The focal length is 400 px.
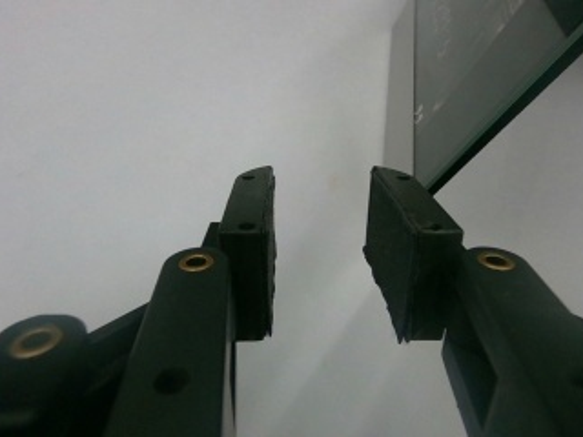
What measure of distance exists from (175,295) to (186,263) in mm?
11

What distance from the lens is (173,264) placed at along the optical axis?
0.251 feet

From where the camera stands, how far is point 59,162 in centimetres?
19.8

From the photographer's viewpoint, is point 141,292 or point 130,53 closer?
point 141,292

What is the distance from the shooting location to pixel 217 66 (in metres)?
0.241

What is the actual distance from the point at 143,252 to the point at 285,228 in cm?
6.3

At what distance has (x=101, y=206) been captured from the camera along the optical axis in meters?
0.185

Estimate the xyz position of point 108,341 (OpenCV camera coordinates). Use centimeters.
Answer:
(-3.0, 2.0, 6.6)

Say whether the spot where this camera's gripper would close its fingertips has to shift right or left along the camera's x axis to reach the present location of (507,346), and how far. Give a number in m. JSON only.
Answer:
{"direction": "right", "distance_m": 0.025}

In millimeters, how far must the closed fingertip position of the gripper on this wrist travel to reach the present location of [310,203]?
79

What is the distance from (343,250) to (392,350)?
4.6 cm

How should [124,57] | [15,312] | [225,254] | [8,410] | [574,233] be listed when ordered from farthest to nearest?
1. [124,57]
2. [574,233]
3. [15,312]
4. [225,254]
5. [8,410]

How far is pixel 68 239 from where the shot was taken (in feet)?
0.575

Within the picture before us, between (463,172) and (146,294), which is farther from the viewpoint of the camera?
(463,172)

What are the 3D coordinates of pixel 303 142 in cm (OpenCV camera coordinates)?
(0.6, -4.0, 20.7)

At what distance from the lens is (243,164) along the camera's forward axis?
0.651 ft

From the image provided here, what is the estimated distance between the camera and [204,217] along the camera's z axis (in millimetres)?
182

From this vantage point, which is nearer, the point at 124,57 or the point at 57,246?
the point at 57,246

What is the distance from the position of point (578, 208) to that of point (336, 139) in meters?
0.122

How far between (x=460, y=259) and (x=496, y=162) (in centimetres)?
14.8

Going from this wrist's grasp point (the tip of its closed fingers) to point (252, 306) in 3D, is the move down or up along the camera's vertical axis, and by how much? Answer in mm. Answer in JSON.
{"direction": "down", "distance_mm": 23}

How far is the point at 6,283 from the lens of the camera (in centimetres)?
16.4

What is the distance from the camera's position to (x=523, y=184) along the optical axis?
0.194 m

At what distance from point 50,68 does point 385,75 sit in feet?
0.661

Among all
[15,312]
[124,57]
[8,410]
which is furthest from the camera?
[124,57]

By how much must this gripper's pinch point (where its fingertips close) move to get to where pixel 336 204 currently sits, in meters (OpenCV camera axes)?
(0.015, -0.002, 0.079)

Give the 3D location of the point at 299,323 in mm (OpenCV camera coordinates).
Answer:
(3, 41, 156)
